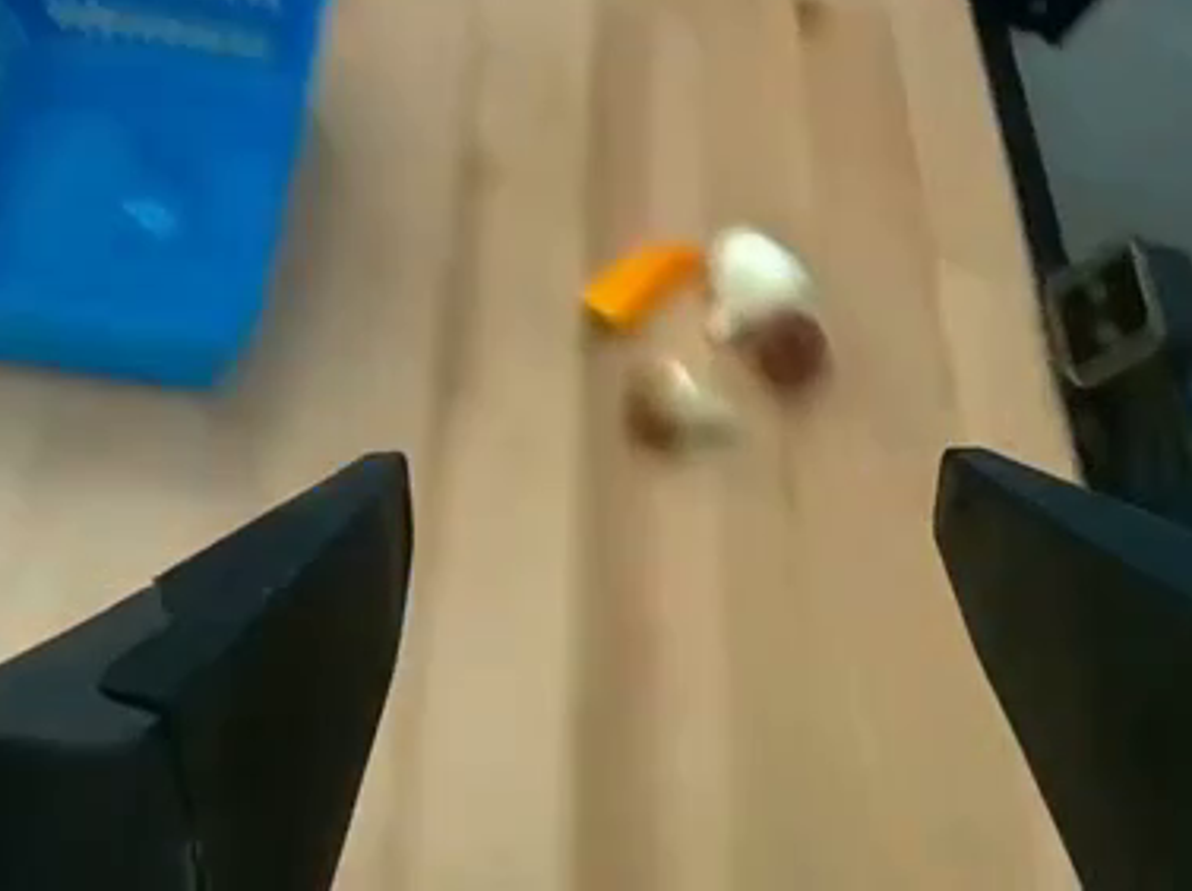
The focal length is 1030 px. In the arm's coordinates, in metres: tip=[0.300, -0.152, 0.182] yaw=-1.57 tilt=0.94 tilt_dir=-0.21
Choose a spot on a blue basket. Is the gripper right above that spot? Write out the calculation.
Blue basket: at (36, 213)
Spot straight below the gripper: (412, 779)
Offset right in the image ≈ -0.131 m
Offset up in the image ≈ 0.155 m
Image right, in the arm's axes = (cos(yaw), sin(yaw)) = (cos(-1.57), sin(-1.57)) = (0.001, -1.000)
Image up, in the arm's axes = (-sin(yaw), cos(yaw)) = (1.000, 0.001)
Move = offset right * image right + offset up * image up = -0.131 * (0.001, -1.000) + 0.155 * (1.000, 0.001) = (0.155, 0.131) m
New position = tip + move = (0.300, -0.152) + (0.155, 0.131) = (0.455, -0.021) m
Length of the move = sqrt(0.155^2 + 0.131^2) = 0.203 m
Lined up (within 0.02 m)? 0.203 >= 0.02, so no
